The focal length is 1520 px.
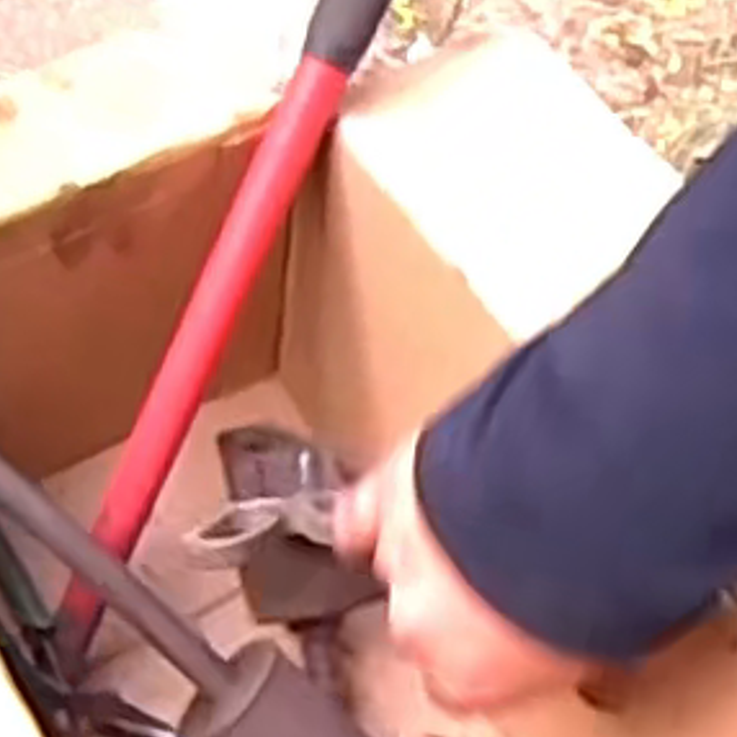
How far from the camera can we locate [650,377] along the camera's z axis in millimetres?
380

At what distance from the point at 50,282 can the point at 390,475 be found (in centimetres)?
17.0

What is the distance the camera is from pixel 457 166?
0.561 metres

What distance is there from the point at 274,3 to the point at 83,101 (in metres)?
0.294

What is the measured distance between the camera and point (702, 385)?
1.237ft

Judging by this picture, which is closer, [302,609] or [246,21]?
[302,609]

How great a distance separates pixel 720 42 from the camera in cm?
88.5

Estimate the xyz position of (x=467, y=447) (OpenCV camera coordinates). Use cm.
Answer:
(2.8, 2.2, 43.2)

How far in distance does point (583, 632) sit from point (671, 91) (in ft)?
1.712

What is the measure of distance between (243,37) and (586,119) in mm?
317

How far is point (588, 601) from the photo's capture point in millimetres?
414

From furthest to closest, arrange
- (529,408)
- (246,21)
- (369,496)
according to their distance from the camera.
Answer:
(246,21), (369,496), (529,408)

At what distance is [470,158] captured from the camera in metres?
0.563

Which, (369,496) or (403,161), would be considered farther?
(403,161)

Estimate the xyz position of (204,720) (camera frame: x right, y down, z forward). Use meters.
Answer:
(-0.060, 0.130, 0.556)

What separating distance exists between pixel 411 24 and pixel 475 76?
0.319m

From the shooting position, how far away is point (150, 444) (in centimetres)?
58.1

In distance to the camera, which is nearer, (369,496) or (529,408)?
(529,408)

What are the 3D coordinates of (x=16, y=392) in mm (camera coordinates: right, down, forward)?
(-142, 10, 607)

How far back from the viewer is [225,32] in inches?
33.31

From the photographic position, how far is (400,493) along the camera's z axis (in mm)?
464

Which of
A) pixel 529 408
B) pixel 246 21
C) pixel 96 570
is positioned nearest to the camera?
pixel 529 408

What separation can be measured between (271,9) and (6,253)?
1.191ft
